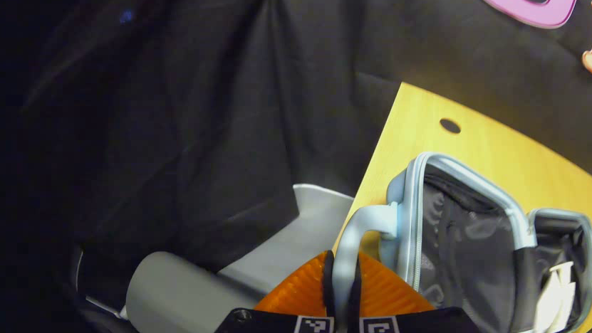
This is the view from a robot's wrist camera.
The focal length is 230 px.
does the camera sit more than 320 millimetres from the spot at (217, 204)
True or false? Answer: true
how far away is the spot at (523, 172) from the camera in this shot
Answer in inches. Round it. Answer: 13 inches
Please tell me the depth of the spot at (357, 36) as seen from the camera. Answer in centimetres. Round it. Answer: 47 centimetres
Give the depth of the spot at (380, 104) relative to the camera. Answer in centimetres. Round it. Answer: 62 centimetres
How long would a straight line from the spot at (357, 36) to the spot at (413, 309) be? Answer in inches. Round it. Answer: 24 inches
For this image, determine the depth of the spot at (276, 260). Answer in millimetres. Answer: 967 millimetres
